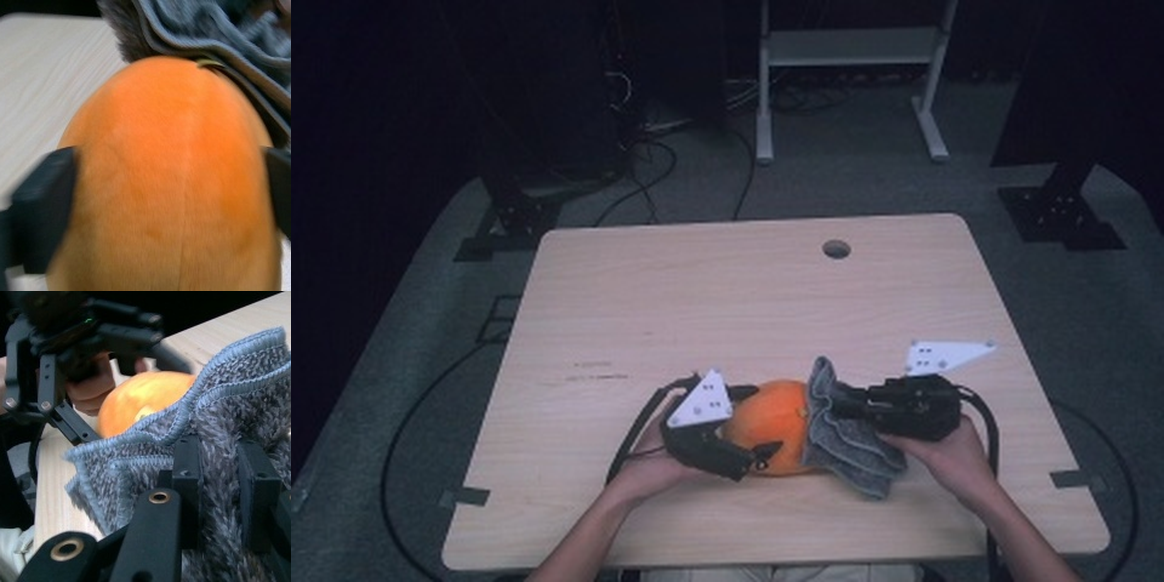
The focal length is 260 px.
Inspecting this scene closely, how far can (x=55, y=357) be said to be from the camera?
0.719 ft

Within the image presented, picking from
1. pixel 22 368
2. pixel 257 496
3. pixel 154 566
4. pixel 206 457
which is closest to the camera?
pixel 154 566

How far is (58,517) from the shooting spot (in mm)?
265

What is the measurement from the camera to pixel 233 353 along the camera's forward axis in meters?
0.092

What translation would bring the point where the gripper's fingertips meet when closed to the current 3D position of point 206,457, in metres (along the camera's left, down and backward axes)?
(0.006, 0.001, 0.022)

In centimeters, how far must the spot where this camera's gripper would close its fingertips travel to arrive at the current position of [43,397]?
13.6

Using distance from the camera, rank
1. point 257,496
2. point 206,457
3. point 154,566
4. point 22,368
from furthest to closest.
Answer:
1. point 22,368
2. point 206,457
3. point 257,496
4. point 154,566

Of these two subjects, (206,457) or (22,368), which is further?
(22,368)

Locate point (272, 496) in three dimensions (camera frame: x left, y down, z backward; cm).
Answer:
(-3.4, 1.6, -6.7)

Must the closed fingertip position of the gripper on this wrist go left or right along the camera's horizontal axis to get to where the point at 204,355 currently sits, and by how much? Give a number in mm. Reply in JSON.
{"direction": "right", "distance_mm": 72}

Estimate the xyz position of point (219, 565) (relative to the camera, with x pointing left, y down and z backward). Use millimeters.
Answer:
(-22, 38, -74)

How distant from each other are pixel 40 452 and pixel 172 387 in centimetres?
26.5

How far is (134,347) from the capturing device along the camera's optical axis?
224mm

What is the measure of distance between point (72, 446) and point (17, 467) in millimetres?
1291

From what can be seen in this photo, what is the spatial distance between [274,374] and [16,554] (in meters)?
0.374

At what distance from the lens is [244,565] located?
73 millimetres

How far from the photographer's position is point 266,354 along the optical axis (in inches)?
3.54

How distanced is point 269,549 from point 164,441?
0.053m

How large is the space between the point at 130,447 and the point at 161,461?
0.017 meters

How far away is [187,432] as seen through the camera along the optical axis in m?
0.099

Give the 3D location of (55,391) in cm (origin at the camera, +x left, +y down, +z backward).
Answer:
(6.3, -3.3, -20.2)

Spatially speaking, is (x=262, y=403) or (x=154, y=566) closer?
(x=154, y=566)

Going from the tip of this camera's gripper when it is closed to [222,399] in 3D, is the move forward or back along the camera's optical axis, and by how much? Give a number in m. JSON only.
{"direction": "back", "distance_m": 0.018}

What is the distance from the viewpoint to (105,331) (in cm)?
22.5

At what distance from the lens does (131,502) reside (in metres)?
0.100

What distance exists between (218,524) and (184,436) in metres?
0.033
